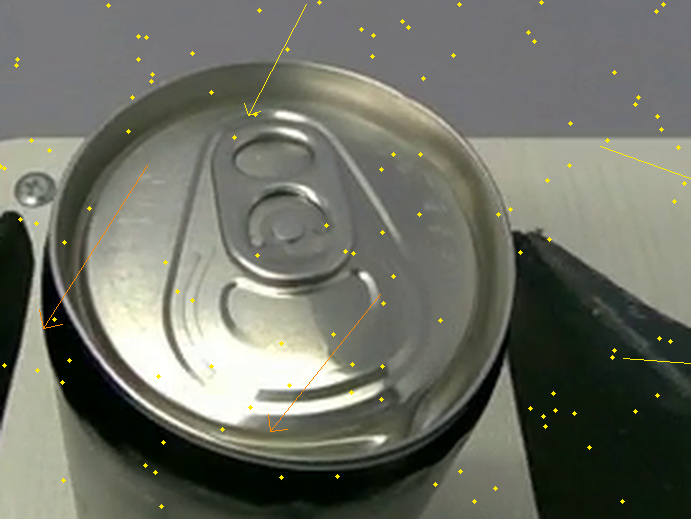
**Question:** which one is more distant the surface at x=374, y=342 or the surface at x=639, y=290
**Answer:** The surface at x=639, y=290 is the more distant one.

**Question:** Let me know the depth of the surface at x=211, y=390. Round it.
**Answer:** The depth is 10cm.

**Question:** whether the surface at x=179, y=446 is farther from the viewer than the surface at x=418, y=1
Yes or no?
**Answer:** no

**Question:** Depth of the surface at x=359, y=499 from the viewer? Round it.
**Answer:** Close to 11cm.

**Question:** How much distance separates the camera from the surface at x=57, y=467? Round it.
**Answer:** I'd say 25cm.

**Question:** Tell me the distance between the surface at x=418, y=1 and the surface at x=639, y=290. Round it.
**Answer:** Estimated: 20cm.

